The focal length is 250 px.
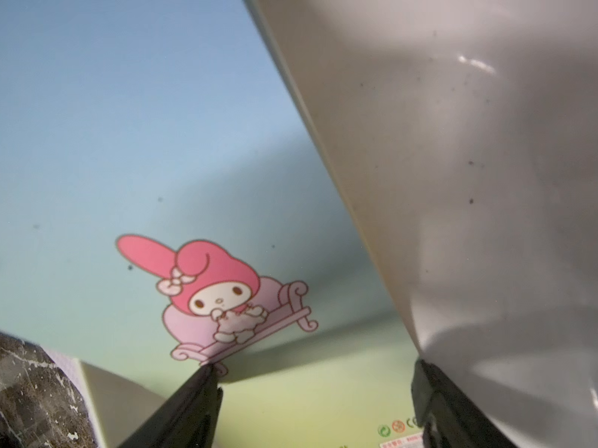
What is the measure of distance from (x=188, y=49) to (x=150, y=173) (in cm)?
2.5

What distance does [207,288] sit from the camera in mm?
77

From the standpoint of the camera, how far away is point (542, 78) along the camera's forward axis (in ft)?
0.215

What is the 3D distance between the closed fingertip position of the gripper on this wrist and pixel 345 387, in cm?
1.6

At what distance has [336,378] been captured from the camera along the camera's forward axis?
0.099m

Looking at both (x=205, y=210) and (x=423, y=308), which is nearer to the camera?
(x=205, y=210)

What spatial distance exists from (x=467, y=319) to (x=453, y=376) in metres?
0.023

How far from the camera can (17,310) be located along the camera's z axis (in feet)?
0.250

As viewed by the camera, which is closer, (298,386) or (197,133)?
(197,133)

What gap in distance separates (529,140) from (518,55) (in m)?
0.022

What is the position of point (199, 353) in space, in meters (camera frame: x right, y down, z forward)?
(-0.036, 0.043, 0.092)

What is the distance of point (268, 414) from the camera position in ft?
0.347

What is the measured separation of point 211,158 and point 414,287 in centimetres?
8.2

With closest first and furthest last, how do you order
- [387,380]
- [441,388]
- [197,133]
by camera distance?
[197,133] < [441,388] < [387,380]

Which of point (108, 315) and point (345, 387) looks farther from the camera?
point (345, 387)

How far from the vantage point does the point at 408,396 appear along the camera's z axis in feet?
0.323

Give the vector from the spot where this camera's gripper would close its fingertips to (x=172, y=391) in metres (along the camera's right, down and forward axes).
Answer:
(-0.057, 0.009, 0.008)

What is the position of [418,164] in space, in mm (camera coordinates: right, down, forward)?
(41, -19, 83)

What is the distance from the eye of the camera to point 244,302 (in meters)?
0.082

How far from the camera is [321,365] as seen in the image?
97 mm

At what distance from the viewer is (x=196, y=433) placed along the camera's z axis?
7.9cm

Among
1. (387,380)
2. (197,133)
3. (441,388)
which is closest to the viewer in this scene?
(197,133)

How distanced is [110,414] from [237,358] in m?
0.045

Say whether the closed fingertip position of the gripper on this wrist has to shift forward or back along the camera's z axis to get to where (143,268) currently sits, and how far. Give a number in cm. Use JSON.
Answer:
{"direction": "back", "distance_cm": 2.3}

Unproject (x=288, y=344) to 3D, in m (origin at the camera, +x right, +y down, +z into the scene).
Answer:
(-0.004, 0.041, 0.092)

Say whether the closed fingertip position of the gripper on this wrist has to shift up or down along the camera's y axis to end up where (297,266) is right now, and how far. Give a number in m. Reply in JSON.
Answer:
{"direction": "up", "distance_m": 0.041}
